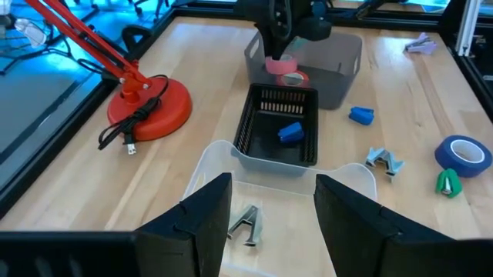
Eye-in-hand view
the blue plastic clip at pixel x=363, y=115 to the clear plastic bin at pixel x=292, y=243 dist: 25 cm
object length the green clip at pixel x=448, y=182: 4 cm
